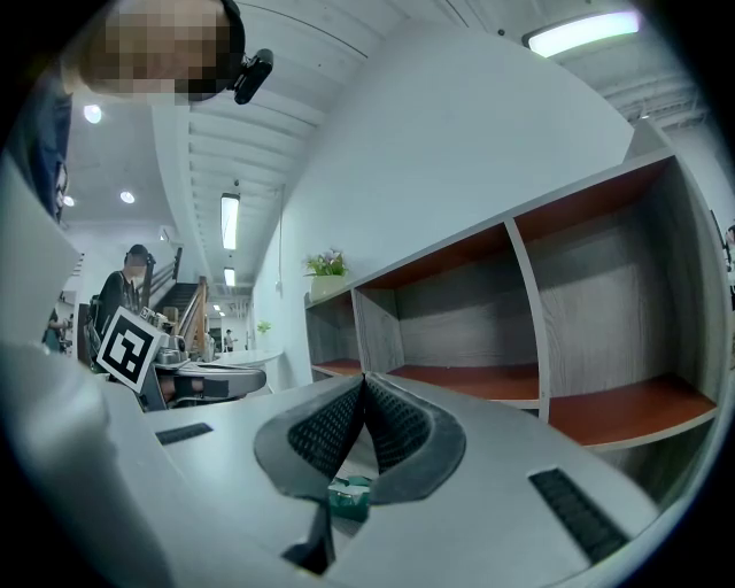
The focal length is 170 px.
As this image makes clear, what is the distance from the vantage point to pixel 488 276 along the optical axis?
0.284 m

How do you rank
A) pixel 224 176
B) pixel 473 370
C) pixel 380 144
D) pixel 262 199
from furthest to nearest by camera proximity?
pixel 262 199
pixel 224 176
pixel 380 144
pixel 473 370

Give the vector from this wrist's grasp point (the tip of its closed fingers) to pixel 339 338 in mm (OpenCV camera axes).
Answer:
(-103, 132, 545)

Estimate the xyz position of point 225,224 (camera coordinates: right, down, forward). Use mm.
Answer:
(-1697, -789, 1657)

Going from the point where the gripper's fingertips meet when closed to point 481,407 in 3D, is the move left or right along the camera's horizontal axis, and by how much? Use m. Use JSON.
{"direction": "right", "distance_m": 0.060}

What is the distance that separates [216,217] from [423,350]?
2.981m

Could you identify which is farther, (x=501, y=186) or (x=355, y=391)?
(x=501, y=186)

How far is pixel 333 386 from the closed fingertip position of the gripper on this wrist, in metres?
0.022

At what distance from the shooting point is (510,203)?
24.6 cm

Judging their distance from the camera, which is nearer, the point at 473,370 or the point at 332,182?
the point at 473,370

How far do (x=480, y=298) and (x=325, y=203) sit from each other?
816 mm

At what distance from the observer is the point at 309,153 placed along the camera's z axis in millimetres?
1138

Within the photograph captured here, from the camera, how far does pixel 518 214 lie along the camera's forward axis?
5.86 inches

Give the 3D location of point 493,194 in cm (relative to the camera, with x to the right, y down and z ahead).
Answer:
(24.4, -18.6, 26.8)

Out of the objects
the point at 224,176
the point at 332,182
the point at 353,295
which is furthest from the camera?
the point at 224,176

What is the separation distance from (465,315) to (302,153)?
1.822 metres

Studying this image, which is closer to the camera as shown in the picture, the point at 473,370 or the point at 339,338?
the point at 473,370

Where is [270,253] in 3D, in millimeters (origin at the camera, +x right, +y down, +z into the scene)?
(-1230, -472, 2002)

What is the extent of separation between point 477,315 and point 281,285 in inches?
59.64

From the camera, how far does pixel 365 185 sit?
57.2 centimetres

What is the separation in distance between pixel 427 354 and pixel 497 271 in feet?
0.759

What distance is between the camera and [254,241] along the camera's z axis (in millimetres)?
2687

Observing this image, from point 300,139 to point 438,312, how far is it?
6.234 ft

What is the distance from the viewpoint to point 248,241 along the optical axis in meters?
2.643

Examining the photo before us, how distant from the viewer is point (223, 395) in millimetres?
136

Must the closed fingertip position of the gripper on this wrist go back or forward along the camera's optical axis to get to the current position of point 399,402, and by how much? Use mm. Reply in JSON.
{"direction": "back", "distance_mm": 29}

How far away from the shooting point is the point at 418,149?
395 millimetres
